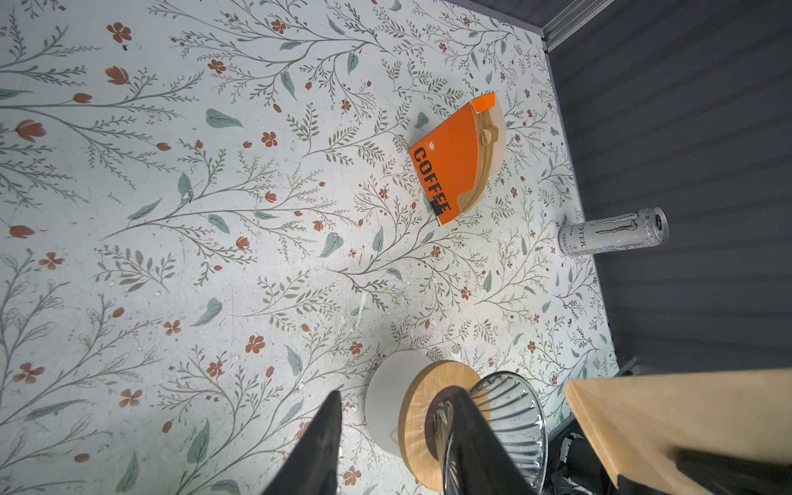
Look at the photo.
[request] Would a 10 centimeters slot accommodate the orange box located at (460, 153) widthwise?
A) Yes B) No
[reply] A
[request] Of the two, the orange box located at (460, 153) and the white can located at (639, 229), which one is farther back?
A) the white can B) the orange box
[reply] A
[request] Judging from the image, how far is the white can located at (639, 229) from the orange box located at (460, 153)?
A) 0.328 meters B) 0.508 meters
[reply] A
